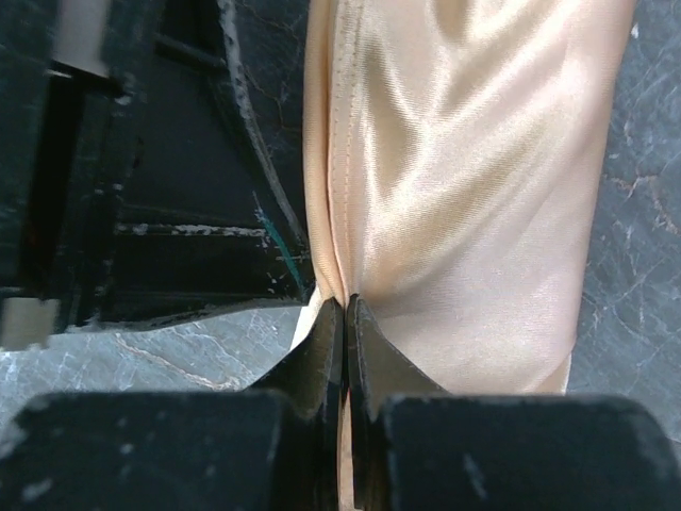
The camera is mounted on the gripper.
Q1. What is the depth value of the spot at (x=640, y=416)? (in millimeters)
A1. ~33mm

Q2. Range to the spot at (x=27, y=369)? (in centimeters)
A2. ~19.4cm

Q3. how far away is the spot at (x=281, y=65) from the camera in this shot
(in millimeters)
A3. ~153mm

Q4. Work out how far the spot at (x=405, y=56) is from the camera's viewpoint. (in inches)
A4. ~5.6in

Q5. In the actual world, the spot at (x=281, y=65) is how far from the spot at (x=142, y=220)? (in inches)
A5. ~3.1in

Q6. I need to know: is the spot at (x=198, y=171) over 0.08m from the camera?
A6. Yep

